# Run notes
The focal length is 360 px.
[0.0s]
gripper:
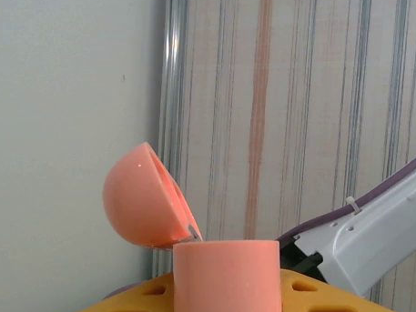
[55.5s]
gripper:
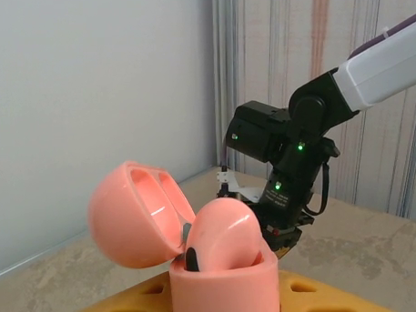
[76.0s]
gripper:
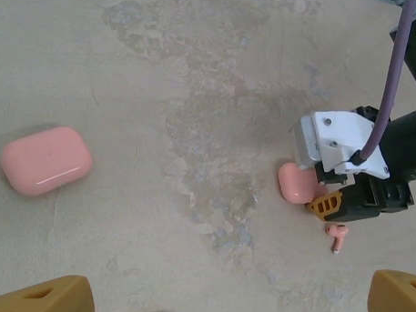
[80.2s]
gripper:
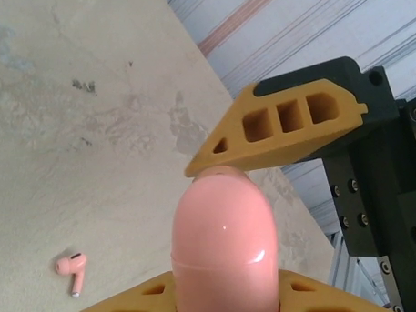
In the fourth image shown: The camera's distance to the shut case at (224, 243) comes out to 6.2 cm.
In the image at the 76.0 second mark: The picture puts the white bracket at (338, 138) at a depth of 27.7 cm.
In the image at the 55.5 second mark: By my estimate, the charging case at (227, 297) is 5.9 cm from the camera.
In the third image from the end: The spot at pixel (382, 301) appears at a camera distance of 48.2 cm.
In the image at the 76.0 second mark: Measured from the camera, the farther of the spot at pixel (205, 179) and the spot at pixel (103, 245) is the spot at pixel (205, 179).
